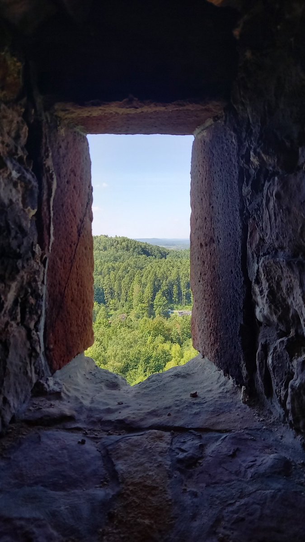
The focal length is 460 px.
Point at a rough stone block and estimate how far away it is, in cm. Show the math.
Location: (216, 251)
Edge pixels: (212, 125), (227, 373)
Size in the image = sqrt((227 - 212)^2 + (373 - 125)^2) = 248 px
Physical size ≈ 72.0 cm
Distance = focal length * physical size / size in the image = 460 * 72.0 / 248 = 133.5 cm
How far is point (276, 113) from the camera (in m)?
1.20
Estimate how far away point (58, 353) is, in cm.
134.5
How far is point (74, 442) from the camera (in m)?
1.21
